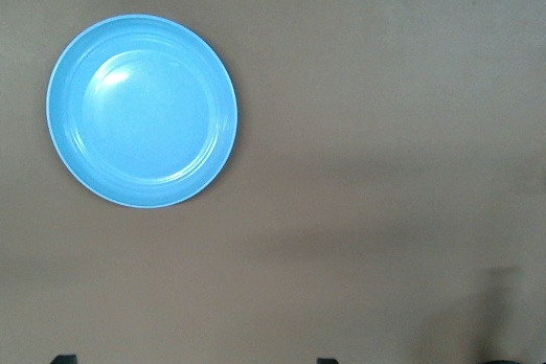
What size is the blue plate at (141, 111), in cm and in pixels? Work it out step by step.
Real span ≈ 20.0 cm
Edges: (142, 15), (142, 207)
Span in pixels = 207 − 15 = 192 px
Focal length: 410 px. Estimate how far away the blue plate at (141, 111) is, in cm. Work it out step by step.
Depth = focal length × real span ÷ span in pixels = 410 × 20.0 ÷ 192 = 42.7 cm
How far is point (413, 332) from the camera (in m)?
0.552
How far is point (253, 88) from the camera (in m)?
0.449
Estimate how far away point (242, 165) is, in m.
0.473
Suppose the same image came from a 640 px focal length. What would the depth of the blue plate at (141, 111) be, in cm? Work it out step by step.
Depth = focal length × real span ÷ span in pixels = 640 × 20.0 ÷ 192 = 66.7 cm
